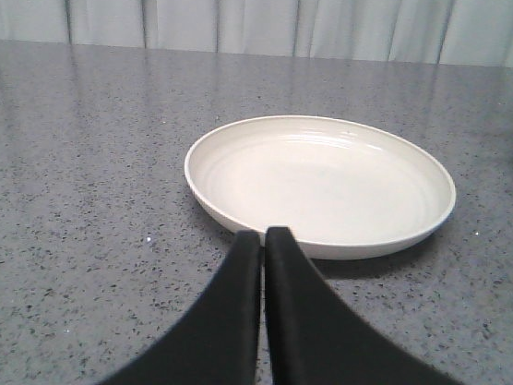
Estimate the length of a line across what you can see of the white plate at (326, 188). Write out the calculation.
Actual span ≈ 18.3 cm
Opposite edges: (186, 160), (449, 213)
Apparent span = √((449 − 186)² + (213 − 160)²) = 268 px
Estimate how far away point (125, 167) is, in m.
0.383
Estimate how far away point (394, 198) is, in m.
0.343
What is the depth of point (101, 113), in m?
0.495
